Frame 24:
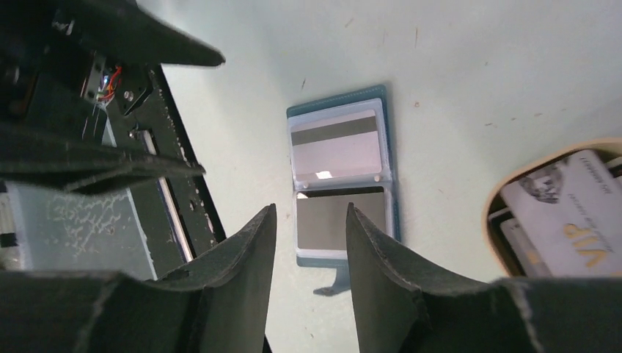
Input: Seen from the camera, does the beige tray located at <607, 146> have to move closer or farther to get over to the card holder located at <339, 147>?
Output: Farther
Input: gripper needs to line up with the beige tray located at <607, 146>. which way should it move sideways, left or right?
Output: Right
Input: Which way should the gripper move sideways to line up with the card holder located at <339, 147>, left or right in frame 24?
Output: Right
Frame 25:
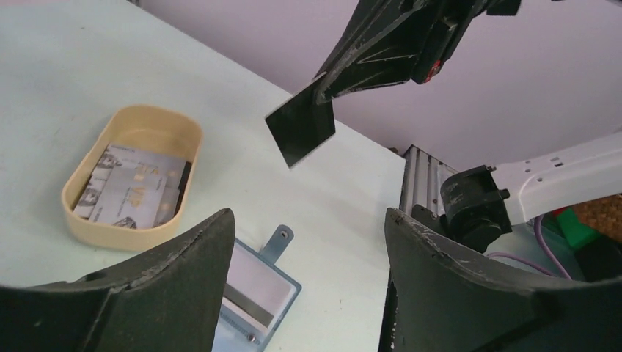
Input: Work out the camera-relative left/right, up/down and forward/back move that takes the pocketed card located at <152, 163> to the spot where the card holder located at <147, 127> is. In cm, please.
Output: 3 cm to the left, 5 cm up, 5 cm forward
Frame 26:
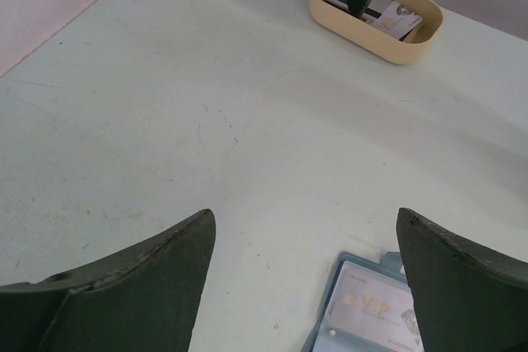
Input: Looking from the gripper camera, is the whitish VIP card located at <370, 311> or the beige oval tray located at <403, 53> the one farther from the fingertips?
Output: The beige oval tray
